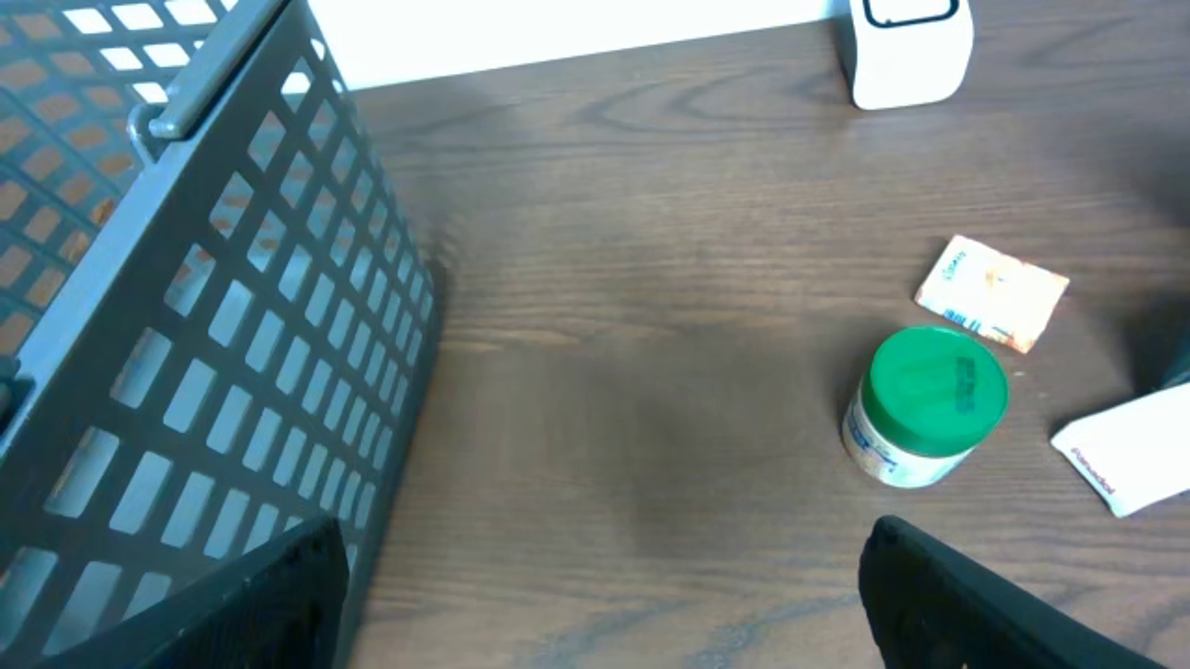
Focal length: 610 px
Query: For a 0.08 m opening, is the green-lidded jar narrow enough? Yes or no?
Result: yes
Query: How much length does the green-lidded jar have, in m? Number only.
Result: 0.094
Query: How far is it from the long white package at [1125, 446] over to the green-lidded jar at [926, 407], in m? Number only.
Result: 0.138
